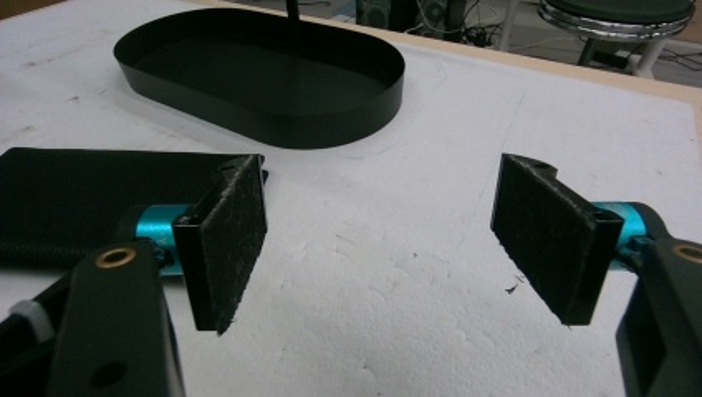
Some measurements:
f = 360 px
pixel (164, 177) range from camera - 23.0 centimetres
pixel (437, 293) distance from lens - 18.2 centimetres
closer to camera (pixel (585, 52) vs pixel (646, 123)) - pixel (646, 123)
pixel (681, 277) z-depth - 6.3 centimetres
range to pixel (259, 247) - 11.0 centimetres
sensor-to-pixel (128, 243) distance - 7.4 centimetres
